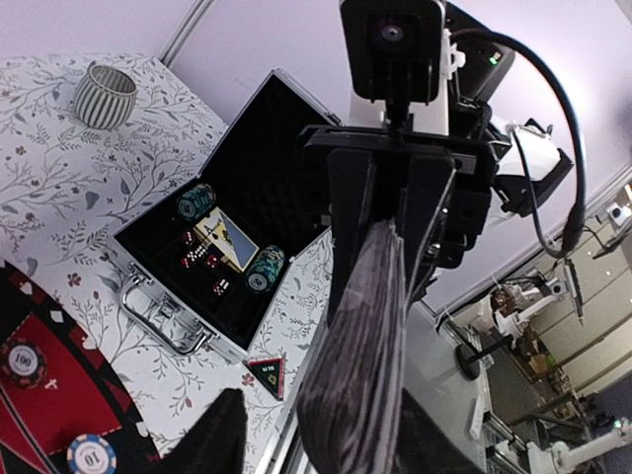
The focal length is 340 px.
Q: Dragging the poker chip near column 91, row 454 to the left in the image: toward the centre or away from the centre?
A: Away from the centre
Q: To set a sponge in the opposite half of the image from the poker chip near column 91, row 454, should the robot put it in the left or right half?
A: Right
